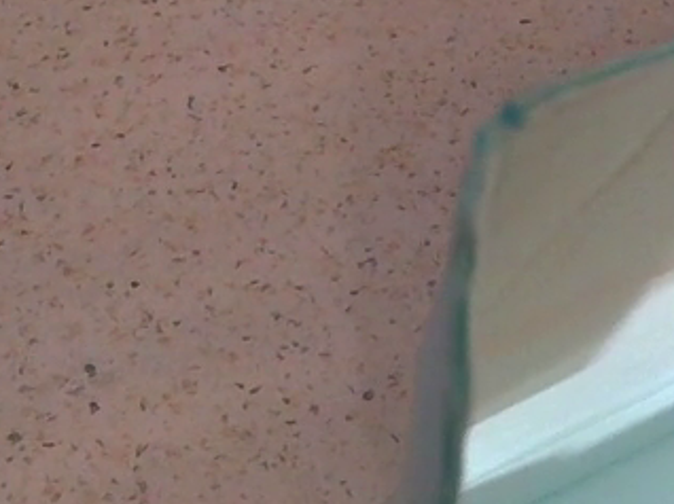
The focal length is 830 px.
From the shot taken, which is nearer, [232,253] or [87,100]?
[232,253]

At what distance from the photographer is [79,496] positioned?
22.0 cm

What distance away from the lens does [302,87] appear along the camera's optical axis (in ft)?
0.97

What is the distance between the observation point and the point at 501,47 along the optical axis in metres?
0.30

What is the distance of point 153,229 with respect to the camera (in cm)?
26.7

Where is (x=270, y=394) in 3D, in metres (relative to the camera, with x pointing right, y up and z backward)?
(-0.019, -0.040, -0.232)

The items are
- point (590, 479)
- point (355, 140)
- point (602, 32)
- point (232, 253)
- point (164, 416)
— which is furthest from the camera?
point (602, 32)

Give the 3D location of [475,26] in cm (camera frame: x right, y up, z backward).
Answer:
(5.1, 8.2, -30.8)

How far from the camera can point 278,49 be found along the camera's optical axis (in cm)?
30.7

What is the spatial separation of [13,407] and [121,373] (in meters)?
0.03

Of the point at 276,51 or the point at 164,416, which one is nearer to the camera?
the point at 164,416

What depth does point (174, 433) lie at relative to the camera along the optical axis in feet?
0.75

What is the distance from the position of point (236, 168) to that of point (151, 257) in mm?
41

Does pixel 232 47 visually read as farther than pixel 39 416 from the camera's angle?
Yes

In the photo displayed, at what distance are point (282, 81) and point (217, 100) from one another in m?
0.02

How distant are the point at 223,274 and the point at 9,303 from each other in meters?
0.06

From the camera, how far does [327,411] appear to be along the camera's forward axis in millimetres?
227

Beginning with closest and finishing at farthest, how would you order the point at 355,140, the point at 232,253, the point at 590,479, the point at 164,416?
the point at 590,479
the point at 164,416
the point at 232,253
the point at 355,140

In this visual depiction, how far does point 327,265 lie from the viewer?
0.25 metres

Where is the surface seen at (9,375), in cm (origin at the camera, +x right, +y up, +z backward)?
(-9.3, -3.6, -24.2)

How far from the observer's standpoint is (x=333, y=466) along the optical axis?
8.60 inches

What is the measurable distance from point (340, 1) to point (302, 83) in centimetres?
4.4

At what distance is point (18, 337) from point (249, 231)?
2.92 inches
